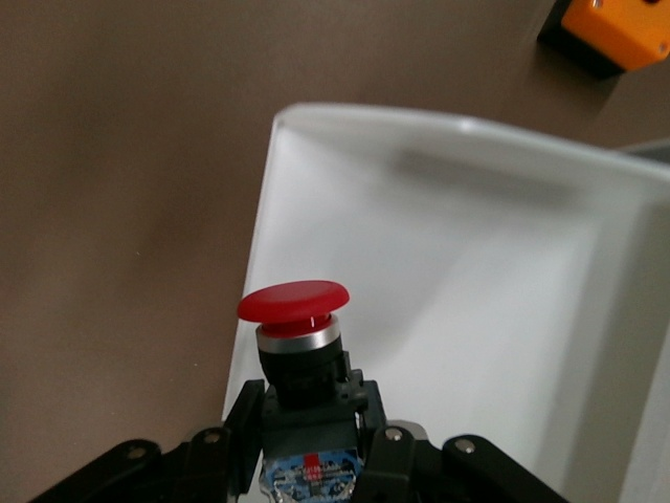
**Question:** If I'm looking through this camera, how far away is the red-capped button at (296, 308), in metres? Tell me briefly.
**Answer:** From the lens, the red-capped button at (296, 308) is about 0.126 m away.

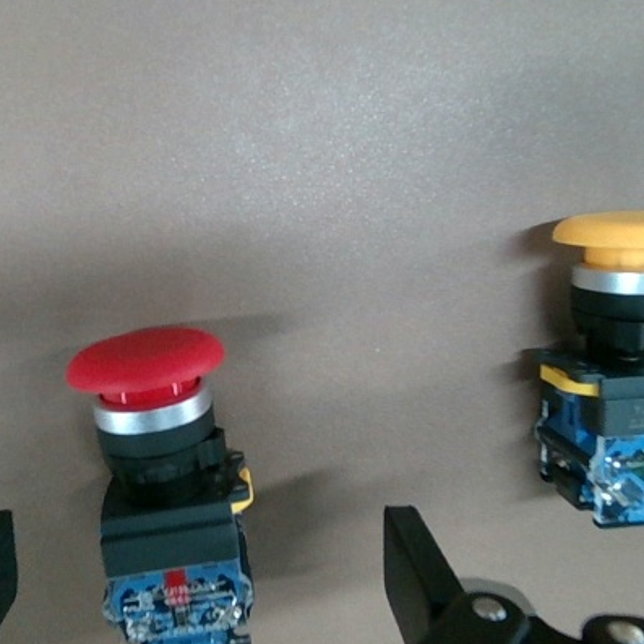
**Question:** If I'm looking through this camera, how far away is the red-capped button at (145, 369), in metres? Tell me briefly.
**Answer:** From the lens, the red-capped button at (145, 369) is about 0.145 m away.

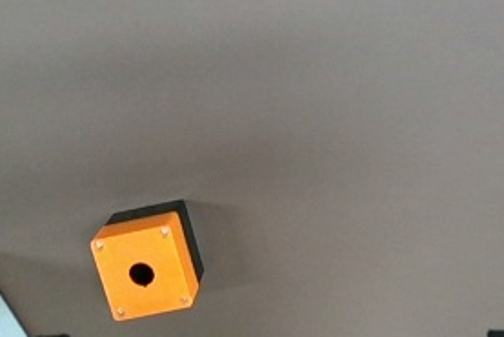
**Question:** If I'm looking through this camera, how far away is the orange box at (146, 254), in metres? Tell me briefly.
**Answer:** From the lens, the orange box at (146, 254) is about 0.601 m away.

